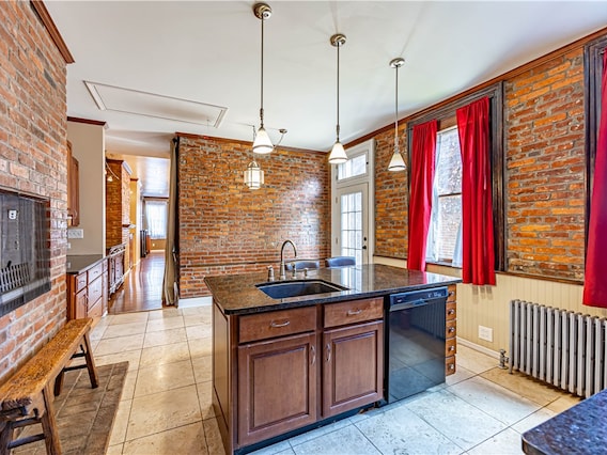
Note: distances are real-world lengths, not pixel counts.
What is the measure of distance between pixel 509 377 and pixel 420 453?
4.72ft

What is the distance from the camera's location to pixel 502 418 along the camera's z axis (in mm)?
2050

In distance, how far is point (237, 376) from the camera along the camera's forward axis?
154 centimetres

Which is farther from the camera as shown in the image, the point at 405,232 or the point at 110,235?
the point at 110,235

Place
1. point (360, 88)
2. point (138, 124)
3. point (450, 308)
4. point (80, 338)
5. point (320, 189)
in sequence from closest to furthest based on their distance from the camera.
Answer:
1. point (80, 338)
2. point (450, 308)
3. point (360, 88)
4. point (138, 124)
5. point (320, 189)

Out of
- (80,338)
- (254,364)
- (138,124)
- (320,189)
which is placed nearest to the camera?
(254,364)

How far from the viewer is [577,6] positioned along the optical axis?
202 cm

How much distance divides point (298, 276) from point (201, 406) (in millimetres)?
1251

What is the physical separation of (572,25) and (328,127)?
2.69m

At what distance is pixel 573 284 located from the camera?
241 centimetres

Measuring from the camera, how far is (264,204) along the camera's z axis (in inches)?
201

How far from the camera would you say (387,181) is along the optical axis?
434 centimetres

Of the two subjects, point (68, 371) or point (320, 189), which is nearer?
point (68, 371)

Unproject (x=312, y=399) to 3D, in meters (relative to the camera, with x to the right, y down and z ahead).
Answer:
(0.05, 1.09, 1.77)

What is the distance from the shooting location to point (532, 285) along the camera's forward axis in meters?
2.66

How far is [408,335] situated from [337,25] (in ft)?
7.84

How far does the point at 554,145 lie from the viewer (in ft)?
8.34

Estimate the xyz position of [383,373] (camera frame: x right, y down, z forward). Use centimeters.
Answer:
(57, 106, 208)

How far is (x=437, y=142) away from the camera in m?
3.59

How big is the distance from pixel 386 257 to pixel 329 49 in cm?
299

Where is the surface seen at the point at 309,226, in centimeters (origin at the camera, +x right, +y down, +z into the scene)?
(10, -1, 561)

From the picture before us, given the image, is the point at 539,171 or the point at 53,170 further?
the point at 539,171

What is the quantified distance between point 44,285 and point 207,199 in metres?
2.92
